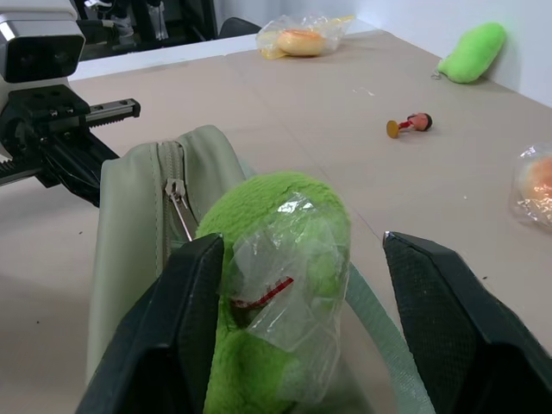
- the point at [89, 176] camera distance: 7in.
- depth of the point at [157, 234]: 5in.
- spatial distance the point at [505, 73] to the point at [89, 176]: 25in.
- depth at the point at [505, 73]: 21in.
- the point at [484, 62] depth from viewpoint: 21in.
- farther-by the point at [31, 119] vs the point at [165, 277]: 4in.
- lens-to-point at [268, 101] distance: 21in.
